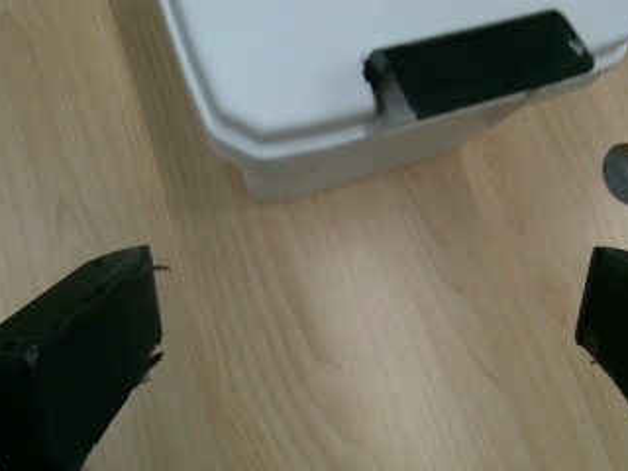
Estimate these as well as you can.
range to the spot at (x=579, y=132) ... 12.2in
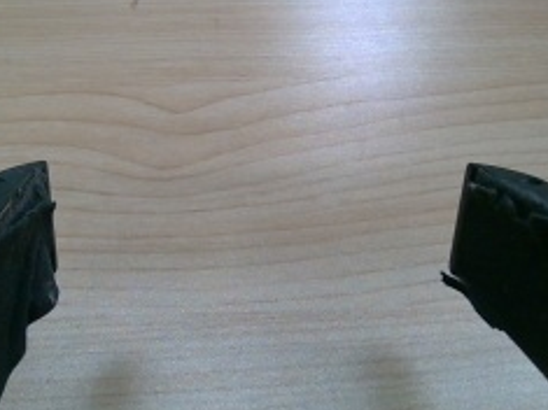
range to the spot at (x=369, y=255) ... 5.5in
